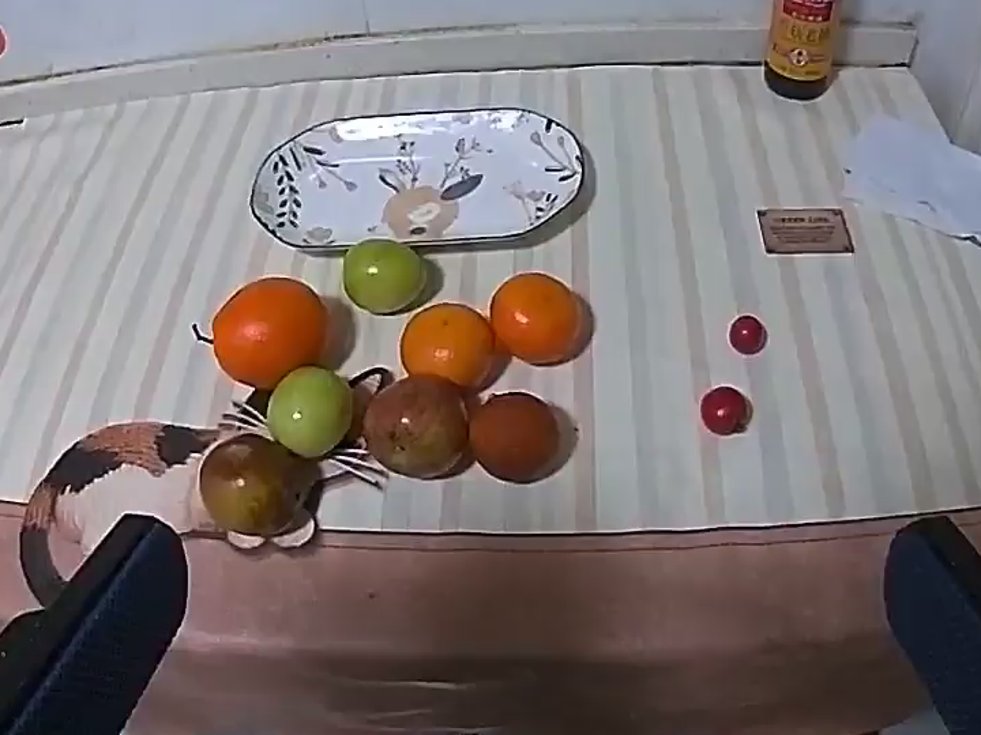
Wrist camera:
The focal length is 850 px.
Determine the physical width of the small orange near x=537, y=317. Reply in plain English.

Measured across, the small orange near x=537, y=317 comes to 6 centimeters.

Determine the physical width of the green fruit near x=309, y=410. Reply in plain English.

Measured across, the green fruit near x=309, y=410 comes to 6 centimeters.

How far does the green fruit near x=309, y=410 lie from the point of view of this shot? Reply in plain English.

In this image, the depth of the green fruit near x=309, y=410 is roughly 54 centimeters.

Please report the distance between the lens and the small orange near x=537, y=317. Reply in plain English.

The range from the camera to the small orange near x=537, y=317 is 57 centimeters.

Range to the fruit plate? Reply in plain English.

The image puts the fruit plate at a depth of 70 centimeters.

